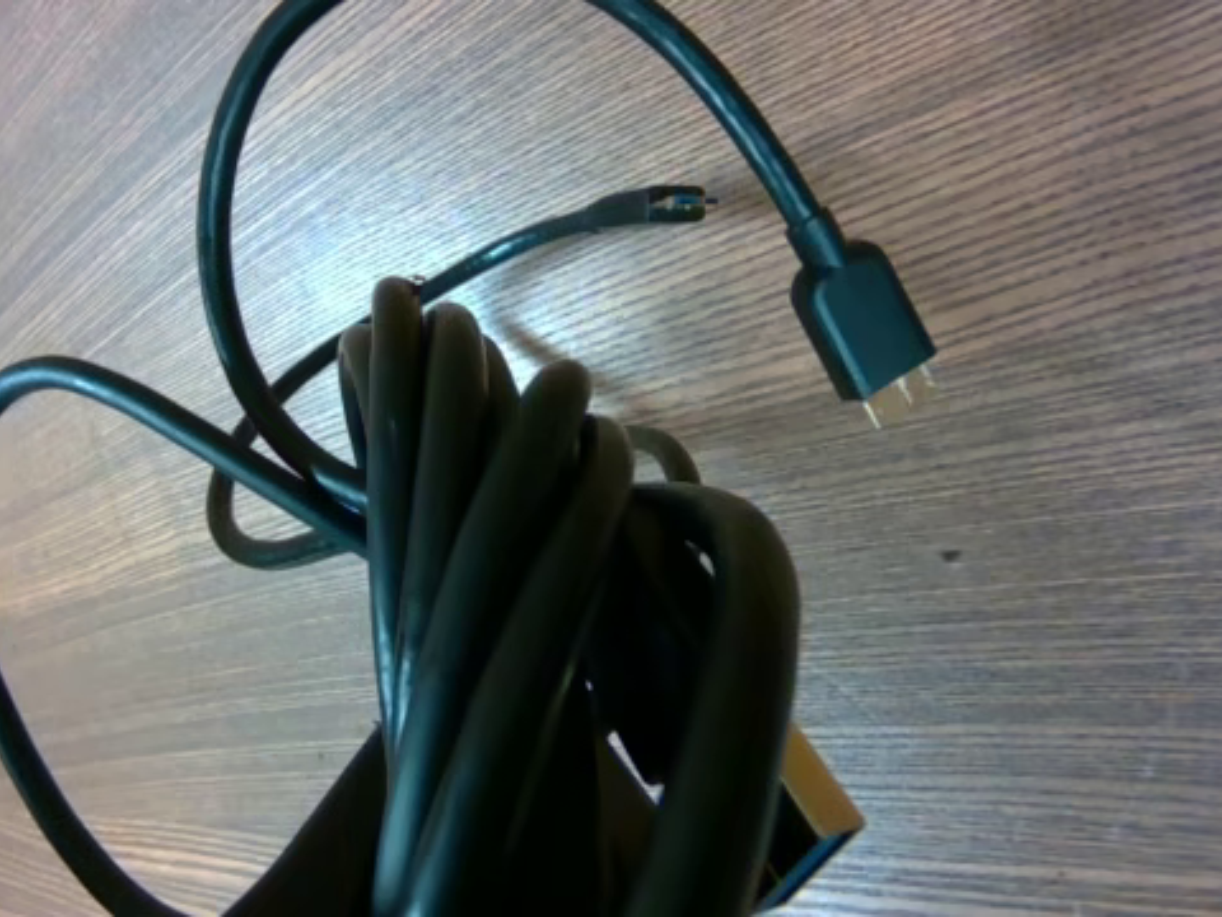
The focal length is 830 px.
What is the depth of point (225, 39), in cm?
28.0
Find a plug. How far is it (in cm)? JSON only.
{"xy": [849, 296], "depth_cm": 13.3}
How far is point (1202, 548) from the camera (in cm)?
15.9
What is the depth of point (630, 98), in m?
0.21
